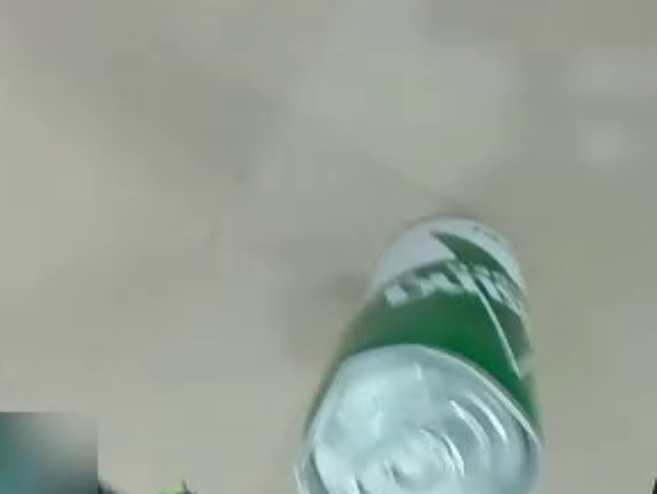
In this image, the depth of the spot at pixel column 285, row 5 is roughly 28.5 centimetres.
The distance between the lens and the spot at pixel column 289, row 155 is 29.9 centimetres.
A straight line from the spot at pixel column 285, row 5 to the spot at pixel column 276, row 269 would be 9.7 centimetres long.
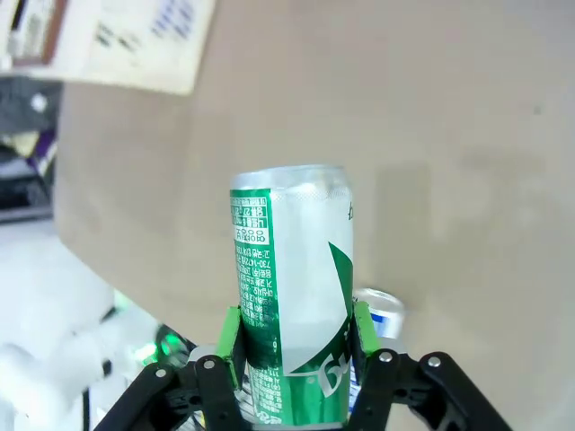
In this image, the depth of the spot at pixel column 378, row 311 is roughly 28.9 centimetres.
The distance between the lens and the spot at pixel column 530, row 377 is 25.7 centimetres.
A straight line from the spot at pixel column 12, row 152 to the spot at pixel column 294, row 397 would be 136.3 centimetres long.
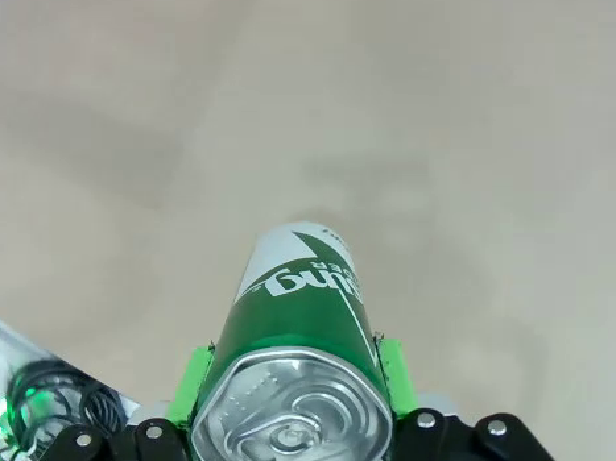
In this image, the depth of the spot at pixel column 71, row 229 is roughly 34.1 centimetres.
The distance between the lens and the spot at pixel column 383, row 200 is 33.1 centimetres.
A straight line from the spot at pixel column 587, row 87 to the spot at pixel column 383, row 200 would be 18.7 centimetres long.
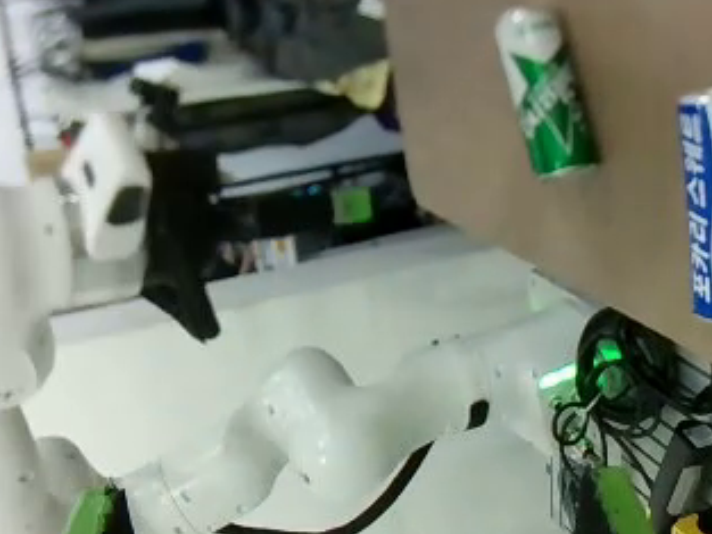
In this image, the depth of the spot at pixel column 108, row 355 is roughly 169.0 centimetres.
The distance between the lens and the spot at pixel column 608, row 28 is 57.0 centimetres.
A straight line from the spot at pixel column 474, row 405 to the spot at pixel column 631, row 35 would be 53.0 centimetres long.
